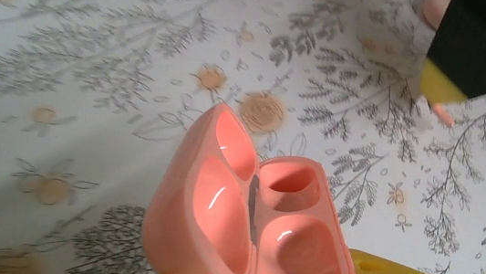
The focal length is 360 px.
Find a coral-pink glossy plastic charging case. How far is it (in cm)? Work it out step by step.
Pixel: (235, 223)
Endpoints: (163, 178), (354, 273)
Size in the image = sqrt((354 - 163)^2 + (273 - 178)^2) = 213 px
Physical size ≈ 4.0 cm
Depth = focal length * physical size / size in the image = 360 * 4.0 / 213 = 6.8 cm
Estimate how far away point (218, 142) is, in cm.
7.9
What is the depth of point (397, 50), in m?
0.293
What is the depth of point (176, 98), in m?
0.207
